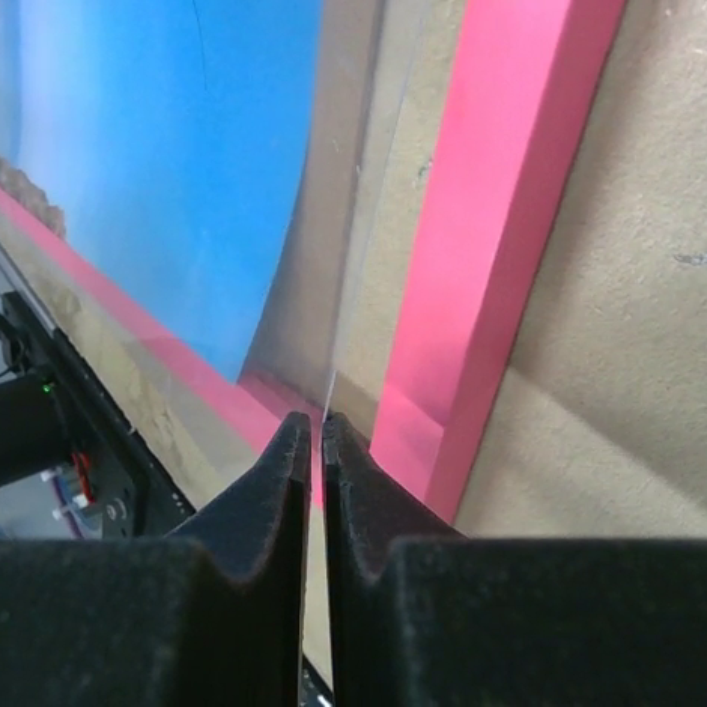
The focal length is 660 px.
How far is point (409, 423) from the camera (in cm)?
16.6
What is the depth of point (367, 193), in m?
0.180
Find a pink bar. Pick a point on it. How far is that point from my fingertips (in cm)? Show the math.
Where the fingertips would meet: pixel (316, 423), depth ≈ 15.0 cm
Pink bar: pixel (539, 29), depth ≈ 11.5 cm
Ahead = object depth − fingertip depth = 11.5 − 15.0 = -3.5 cm
Right of the fingertips ≈ 4.0 cm
Down from the fingertips ≈ -7.4 cm
Total distance = √(ahead² + right² + down²) = √((-3.5)² + 4.0² + (-7.4)²) = 9.1 cm
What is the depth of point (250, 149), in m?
0.211
